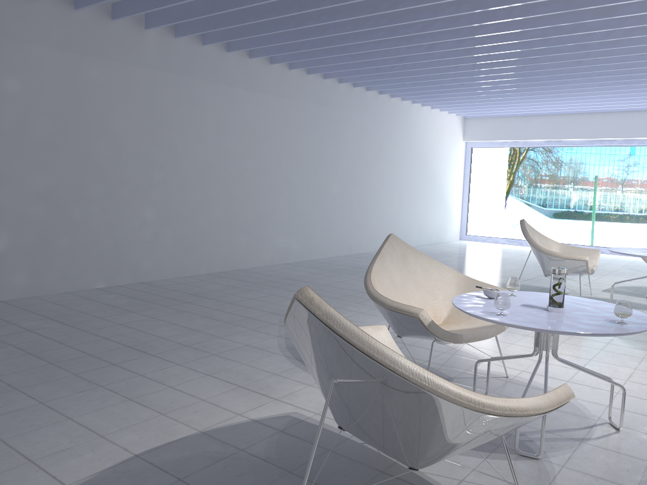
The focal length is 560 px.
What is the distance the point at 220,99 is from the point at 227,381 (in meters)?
4.05

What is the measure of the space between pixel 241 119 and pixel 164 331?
3.35 m

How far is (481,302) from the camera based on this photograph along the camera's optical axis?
2.55 metres

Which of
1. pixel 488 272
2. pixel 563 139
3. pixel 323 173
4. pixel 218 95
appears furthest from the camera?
pixel 563 139

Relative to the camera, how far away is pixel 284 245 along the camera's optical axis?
7267 millimetres

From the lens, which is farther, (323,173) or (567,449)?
(323,173)

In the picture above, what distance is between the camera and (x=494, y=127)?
1082cm

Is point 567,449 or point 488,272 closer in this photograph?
point 567,449

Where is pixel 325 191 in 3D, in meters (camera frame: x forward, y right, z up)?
(7.83, 0.02, 0.72)

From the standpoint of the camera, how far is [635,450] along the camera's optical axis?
90.7 inches

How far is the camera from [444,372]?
3189 mm

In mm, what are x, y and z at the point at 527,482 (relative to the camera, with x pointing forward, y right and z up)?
(2018, 736, -866)

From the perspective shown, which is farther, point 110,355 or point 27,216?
point 27,216

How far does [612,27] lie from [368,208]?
4524mm

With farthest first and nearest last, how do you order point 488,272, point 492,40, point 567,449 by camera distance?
point 488,272 > point 492,40 > point 567,449

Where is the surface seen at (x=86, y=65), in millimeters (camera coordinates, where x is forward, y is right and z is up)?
(4959, -2094, 1563)

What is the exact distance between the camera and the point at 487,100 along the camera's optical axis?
906 centimetres

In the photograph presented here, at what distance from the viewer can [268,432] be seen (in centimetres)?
234

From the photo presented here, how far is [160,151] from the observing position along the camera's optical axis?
5.65m

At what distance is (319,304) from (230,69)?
529cm

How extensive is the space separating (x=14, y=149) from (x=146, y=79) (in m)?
1.46

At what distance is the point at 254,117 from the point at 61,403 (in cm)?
465

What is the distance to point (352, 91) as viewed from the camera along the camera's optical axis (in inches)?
320
